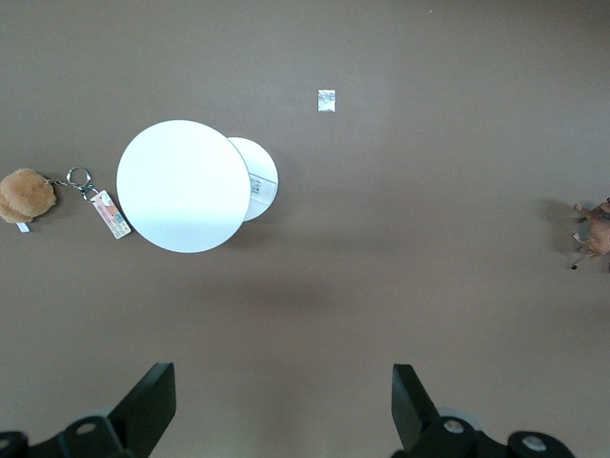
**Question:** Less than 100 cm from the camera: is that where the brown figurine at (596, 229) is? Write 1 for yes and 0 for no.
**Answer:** 1

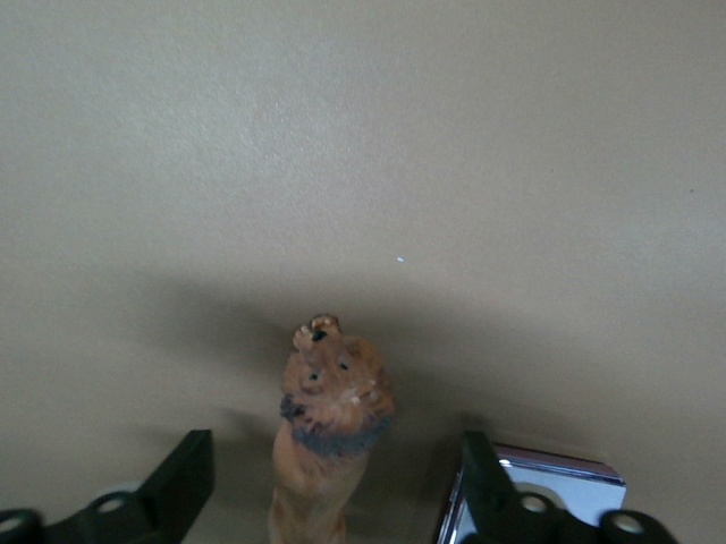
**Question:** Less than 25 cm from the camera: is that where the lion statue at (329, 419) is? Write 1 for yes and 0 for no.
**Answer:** 1

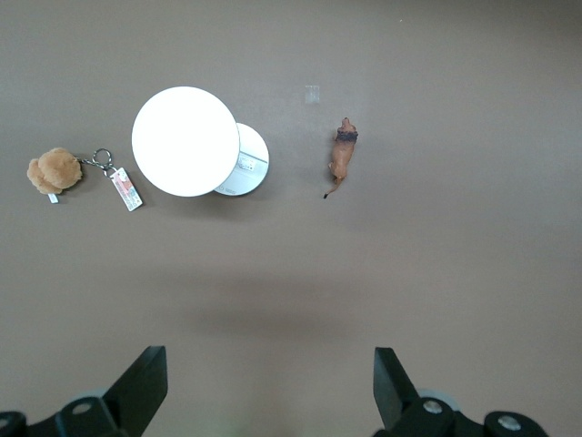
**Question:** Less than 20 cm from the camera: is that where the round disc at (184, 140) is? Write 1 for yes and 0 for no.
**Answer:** 0

